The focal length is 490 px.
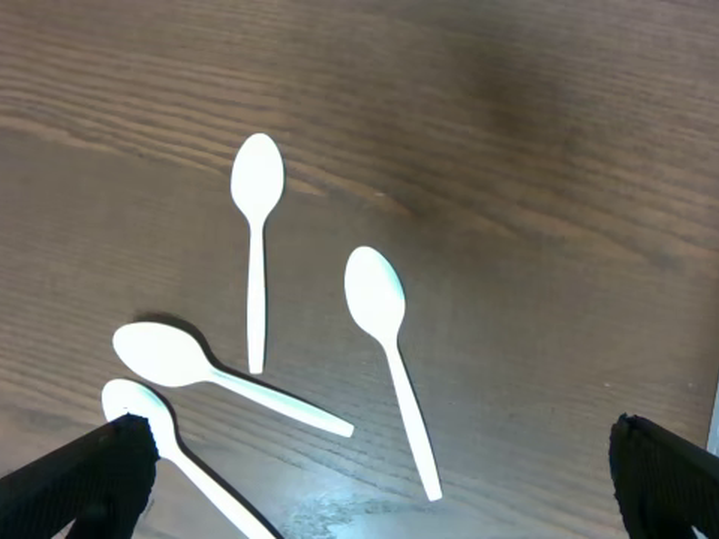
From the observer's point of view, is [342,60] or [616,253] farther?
[342,60]

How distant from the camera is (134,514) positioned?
0.296ft

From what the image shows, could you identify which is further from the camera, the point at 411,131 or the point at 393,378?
the point at 411,131

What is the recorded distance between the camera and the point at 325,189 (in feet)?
1.123

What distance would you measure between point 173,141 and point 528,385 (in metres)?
0.301

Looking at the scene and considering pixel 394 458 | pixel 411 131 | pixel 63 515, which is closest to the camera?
pixel 63 515

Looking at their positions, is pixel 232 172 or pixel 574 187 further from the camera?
pixel 232 172

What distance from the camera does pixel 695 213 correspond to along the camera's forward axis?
0.314 meters

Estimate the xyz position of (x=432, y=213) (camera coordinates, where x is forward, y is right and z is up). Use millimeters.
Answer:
(332, 50, 38)

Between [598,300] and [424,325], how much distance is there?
0.115m

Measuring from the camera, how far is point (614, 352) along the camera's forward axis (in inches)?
12.06

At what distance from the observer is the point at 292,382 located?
0.325 m

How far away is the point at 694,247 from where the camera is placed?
311 millimetres

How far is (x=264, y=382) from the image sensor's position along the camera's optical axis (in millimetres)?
327

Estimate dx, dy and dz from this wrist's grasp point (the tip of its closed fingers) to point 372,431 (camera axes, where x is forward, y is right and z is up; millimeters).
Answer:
(220, 6, -71)

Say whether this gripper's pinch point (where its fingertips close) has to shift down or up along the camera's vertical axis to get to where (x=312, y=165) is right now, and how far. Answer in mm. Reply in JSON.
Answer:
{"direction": "up", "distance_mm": 107}

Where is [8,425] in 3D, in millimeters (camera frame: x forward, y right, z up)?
(341, -242, -108)

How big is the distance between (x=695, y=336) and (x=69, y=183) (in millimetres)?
446

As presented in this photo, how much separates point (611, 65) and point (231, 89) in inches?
10.77

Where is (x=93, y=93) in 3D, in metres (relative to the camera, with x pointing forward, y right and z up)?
(0.372, -0.201, 0.133)

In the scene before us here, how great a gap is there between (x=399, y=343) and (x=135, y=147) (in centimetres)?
23.9

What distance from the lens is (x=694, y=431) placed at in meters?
0.294

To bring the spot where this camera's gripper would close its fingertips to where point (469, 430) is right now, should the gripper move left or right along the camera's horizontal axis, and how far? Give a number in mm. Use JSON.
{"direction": "right", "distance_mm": 68}

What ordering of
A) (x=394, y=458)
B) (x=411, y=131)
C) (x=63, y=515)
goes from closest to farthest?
(x=63, y=515)
(x=394, y=458)
(x=411, y=131)

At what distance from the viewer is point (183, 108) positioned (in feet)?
1.190

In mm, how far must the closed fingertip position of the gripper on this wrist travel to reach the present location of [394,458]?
234
